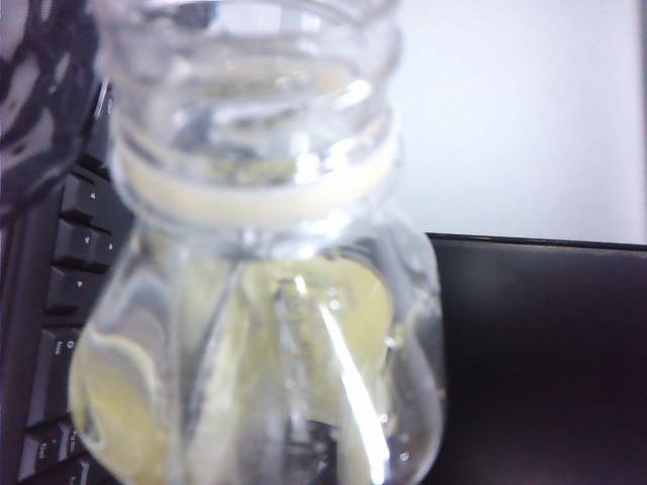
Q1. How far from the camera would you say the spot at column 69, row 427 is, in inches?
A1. 7.6 in

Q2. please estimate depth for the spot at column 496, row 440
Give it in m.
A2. 0.191 m

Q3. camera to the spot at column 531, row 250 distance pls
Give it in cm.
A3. 20.7 cm

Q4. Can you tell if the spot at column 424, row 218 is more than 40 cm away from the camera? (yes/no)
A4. no

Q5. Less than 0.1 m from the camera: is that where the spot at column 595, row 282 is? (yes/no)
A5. no

